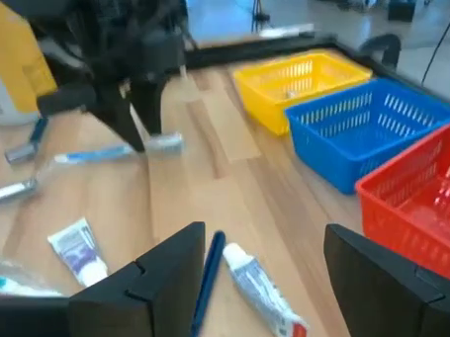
**Forward gap along the approach axis between gripper tips and the tube at x=263, y=287 in centimeters? Format: JSON**
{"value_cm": 9.0}

**how much up/down does the arm need to go, in the gripper frame, to face the tube at x=263, y=287 straight on
Report lengths in centimeters. Format: JSON Positive means up.**
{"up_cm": -9.4}

